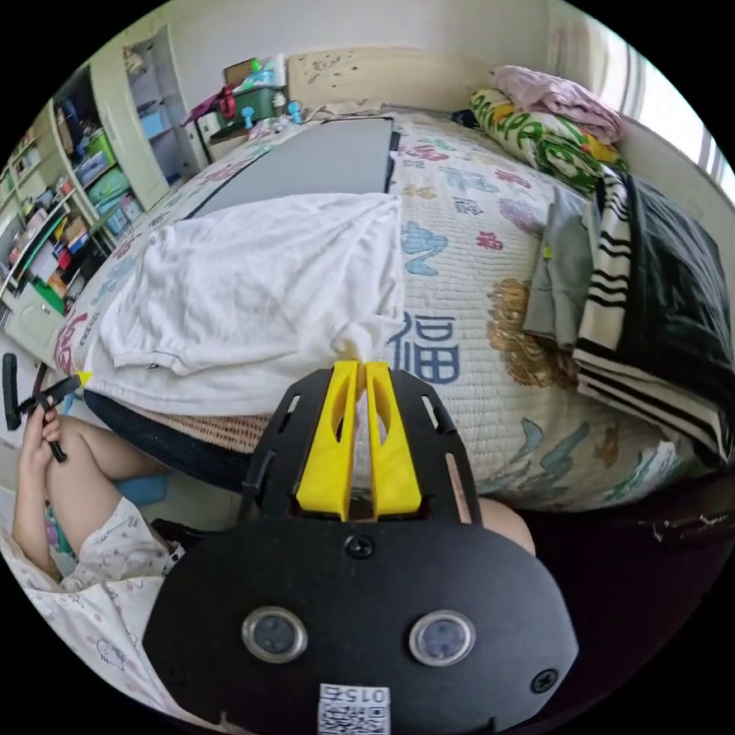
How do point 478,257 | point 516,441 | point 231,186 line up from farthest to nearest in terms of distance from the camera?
point 231,186 > point 478,257 > point 516,441

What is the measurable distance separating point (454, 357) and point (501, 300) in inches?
11.42

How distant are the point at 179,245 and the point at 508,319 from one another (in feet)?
4.574

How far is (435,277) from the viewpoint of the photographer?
70.2 cm

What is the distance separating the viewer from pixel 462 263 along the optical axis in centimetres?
73.5

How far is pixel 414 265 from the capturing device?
726mm

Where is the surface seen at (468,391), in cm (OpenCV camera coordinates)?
(25.2, 5.7, 54.7)

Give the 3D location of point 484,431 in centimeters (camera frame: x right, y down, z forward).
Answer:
(28.5, 15.3, 51.5)

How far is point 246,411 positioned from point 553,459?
31.91 inches

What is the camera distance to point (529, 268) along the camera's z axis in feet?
2.339

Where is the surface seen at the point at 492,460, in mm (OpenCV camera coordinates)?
(308, 226, 502)

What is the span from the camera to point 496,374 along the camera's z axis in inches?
22.25

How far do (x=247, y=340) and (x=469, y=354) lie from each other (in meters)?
0.597

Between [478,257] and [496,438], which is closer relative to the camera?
[496,438]

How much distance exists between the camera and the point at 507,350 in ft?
1.944

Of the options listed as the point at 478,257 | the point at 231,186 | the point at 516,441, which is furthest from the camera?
the point at 231,186

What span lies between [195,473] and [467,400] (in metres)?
0.760

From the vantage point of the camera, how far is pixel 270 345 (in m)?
0.572

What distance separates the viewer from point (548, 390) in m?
0.538

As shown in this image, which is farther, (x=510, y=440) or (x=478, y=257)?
(x=478, y=257)

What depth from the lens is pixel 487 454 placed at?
50.4 centimetres

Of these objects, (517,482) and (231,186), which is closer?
(517,482)

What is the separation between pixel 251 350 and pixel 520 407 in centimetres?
71.8
